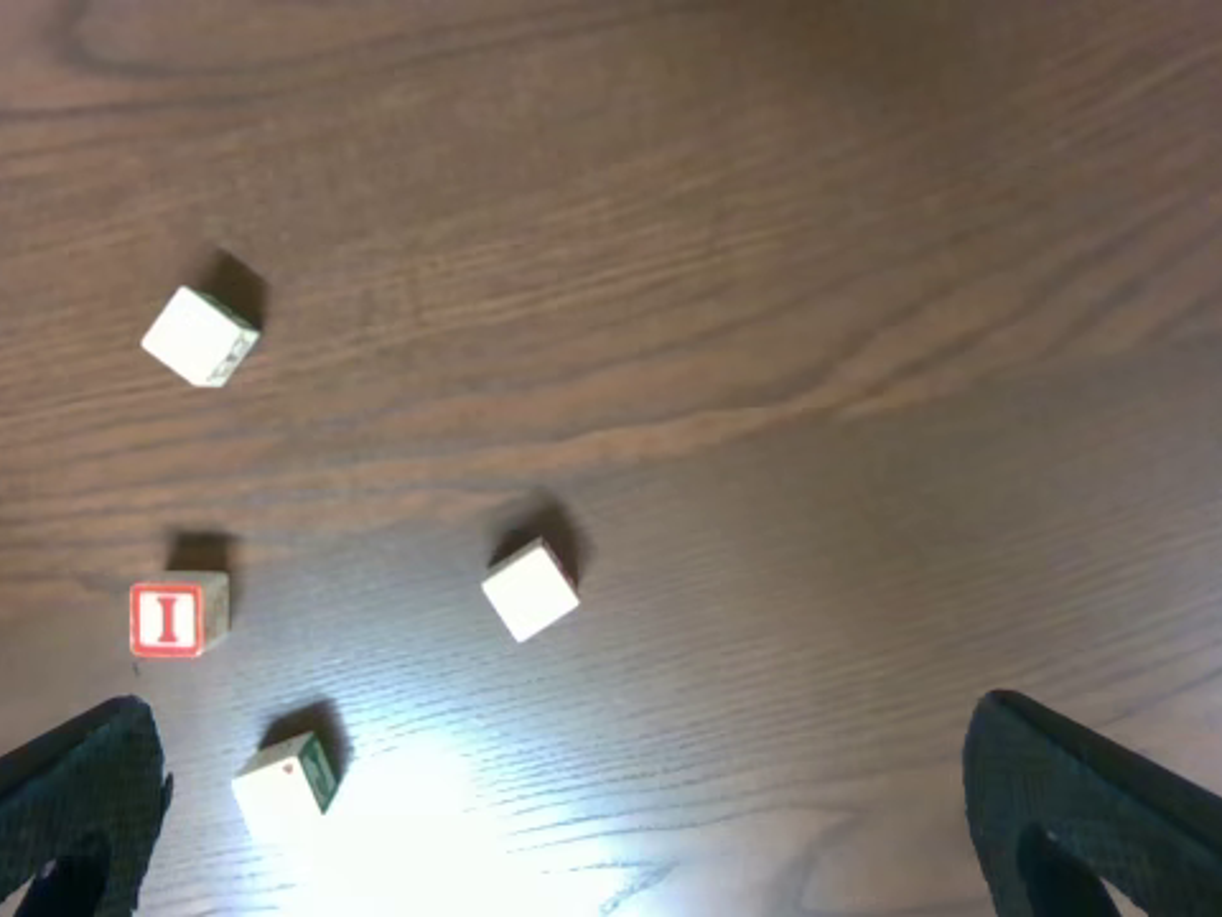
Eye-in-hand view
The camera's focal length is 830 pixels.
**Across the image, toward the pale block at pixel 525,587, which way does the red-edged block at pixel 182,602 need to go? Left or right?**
Right.

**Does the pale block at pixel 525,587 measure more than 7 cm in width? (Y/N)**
N.

